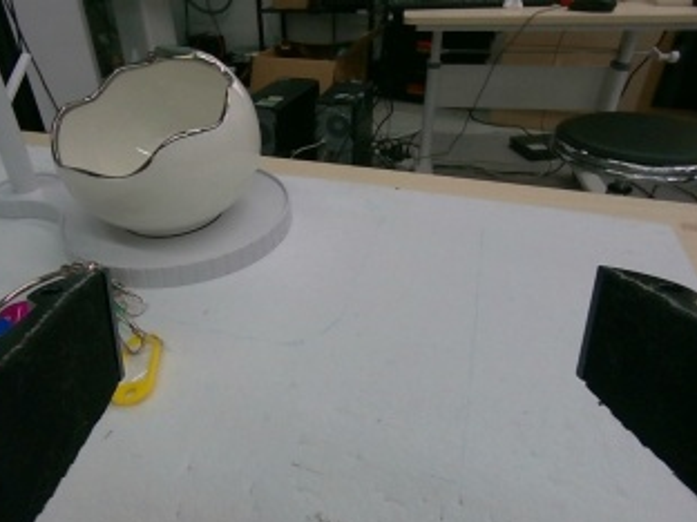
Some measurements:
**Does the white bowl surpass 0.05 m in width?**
Yes.

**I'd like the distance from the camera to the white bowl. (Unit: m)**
I'd estimate 0.361 m.

